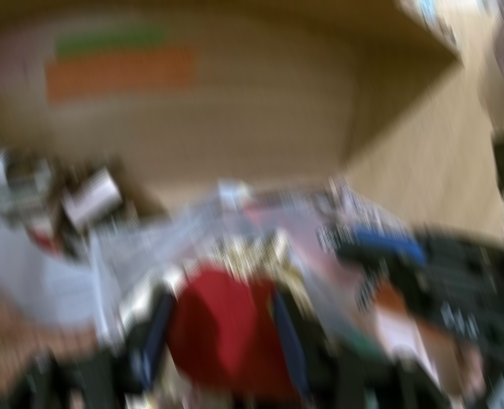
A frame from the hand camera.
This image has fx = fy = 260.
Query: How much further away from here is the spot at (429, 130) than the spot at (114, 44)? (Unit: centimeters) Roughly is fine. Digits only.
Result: 8
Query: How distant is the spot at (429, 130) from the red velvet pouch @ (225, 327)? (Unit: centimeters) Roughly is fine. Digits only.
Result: 41
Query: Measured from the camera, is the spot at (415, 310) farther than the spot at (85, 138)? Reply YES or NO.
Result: NO
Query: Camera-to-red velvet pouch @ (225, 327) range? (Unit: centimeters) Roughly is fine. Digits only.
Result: 10
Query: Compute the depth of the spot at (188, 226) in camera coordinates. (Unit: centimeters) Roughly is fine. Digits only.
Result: 28
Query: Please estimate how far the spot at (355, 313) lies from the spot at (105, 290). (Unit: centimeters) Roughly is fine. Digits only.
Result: 27
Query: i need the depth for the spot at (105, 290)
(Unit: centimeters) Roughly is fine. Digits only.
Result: 19
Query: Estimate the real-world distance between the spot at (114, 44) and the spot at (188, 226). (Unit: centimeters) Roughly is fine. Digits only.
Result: 26
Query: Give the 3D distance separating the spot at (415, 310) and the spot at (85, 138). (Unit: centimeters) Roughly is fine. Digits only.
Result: 38
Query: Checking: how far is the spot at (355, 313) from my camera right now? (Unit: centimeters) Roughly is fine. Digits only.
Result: 27
